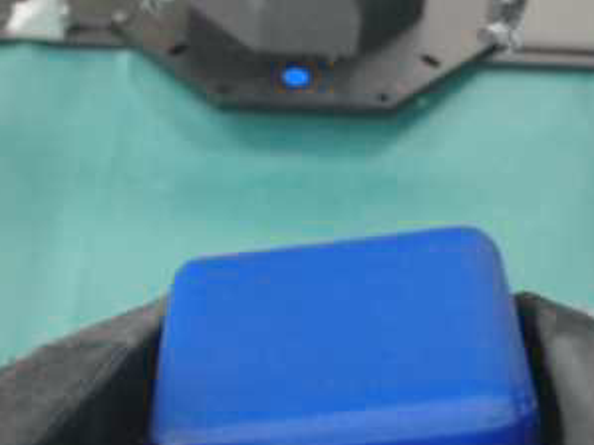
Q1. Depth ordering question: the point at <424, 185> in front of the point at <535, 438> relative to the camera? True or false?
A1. false

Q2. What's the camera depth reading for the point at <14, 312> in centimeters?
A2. 54.2cm

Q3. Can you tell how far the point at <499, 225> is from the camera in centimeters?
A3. 58.4cm

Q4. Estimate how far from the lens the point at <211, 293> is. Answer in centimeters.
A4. 14.9cm

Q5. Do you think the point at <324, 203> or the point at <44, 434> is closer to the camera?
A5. the point at <44, 434>

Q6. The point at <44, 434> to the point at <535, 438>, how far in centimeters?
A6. 5.0cm

